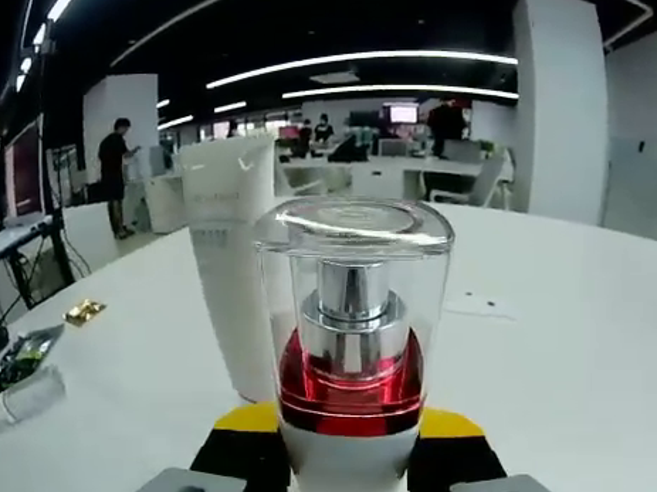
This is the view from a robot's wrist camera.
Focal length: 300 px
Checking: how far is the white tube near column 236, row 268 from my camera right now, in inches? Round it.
It's about 5 in away.
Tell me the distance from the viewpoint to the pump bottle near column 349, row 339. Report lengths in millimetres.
About 66 mm.
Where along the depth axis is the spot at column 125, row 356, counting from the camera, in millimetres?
253 mm.
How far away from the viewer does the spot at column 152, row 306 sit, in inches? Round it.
Roughly 14 in.
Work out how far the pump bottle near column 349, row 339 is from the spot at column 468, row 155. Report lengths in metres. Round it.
My estimate is 3.48 m.
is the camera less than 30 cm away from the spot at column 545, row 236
no
